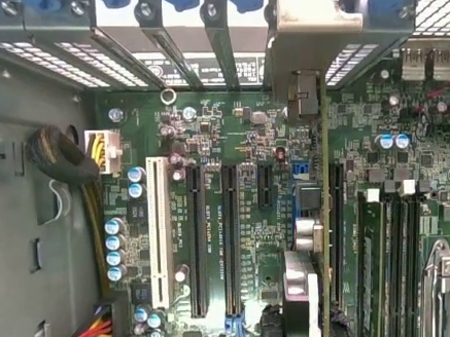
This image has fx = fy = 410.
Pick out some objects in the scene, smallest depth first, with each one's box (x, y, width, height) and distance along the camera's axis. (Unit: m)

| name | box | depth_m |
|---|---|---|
| black cable bundle | [27, 125, 82, 170] | 0.171 |
| white pci slot | [146, 157, 28, 152] | 0.226 |
| black pcie slot | [221, 165, 21, 151] | 0.233 |
| black pcie slot | [186, 166, 23, 151] | 0.233 |
| black ram slot | [256, 163, 19, 46] | 0.234 |
| black pcie slot | [330, 163, 14, 145] | 0.237 |

